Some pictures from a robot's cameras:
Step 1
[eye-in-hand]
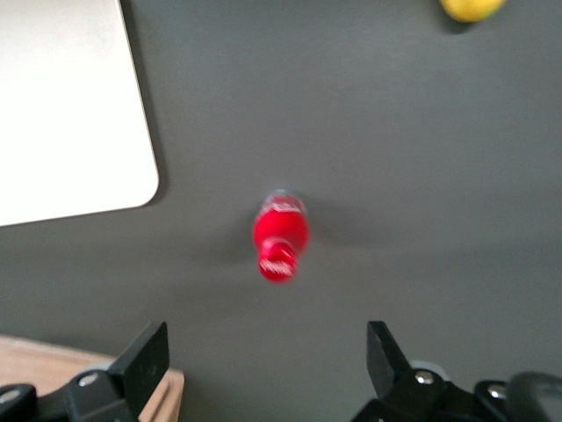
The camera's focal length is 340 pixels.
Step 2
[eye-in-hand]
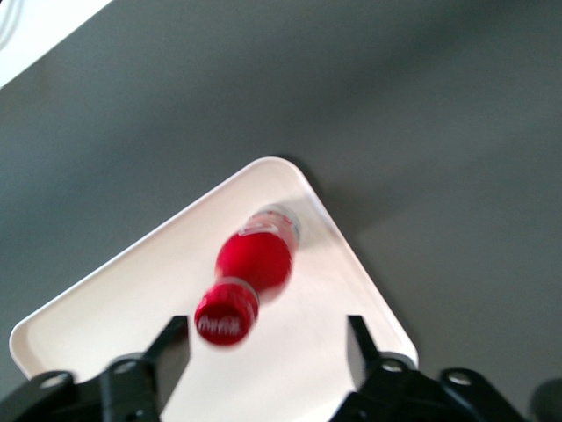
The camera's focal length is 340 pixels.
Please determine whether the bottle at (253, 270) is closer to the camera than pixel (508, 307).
Yes.

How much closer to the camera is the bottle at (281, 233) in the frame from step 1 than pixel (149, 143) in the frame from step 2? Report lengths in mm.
57mm.

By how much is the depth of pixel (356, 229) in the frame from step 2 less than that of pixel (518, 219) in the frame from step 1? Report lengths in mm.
88mm.

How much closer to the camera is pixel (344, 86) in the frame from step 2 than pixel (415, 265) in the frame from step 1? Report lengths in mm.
117mm.

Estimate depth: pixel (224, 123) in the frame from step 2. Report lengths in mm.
About 321mm.

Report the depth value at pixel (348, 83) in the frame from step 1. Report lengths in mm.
About 381mm.

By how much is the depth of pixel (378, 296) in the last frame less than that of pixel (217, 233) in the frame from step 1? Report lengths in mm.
84mm.

